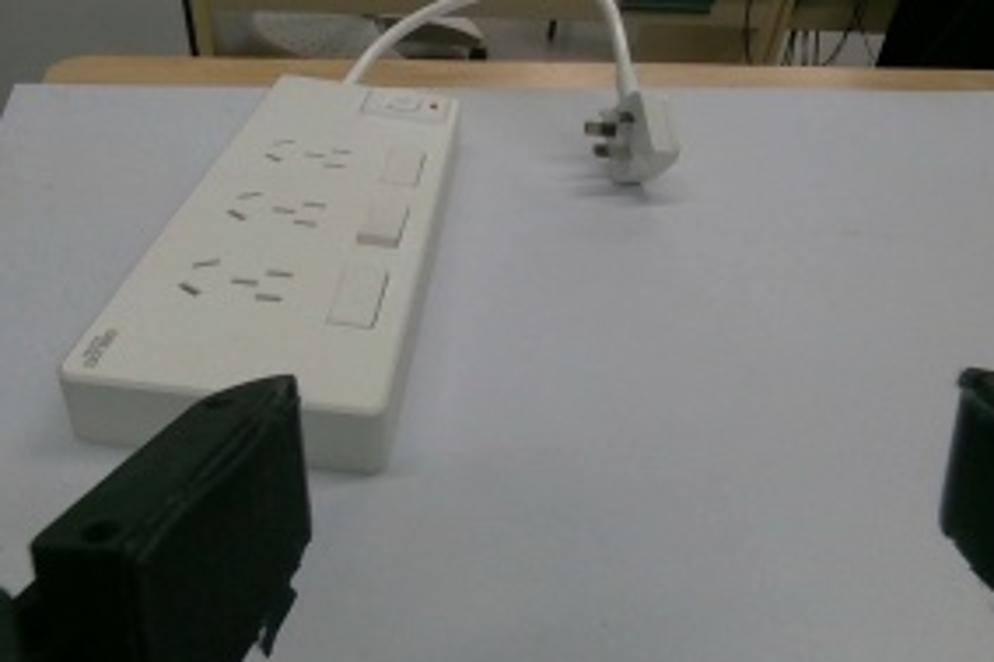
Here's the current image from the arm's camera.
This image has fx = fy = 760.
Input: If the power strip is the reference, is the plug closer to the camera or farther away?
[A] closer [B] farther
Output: [B] farther
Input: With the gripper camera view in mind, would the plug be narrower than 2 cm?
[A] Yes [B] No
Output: [B] No
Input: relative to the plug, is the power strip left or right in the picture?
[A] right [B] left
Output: [B] left
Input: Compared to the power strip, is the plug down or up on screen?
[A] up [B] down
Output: [A] up
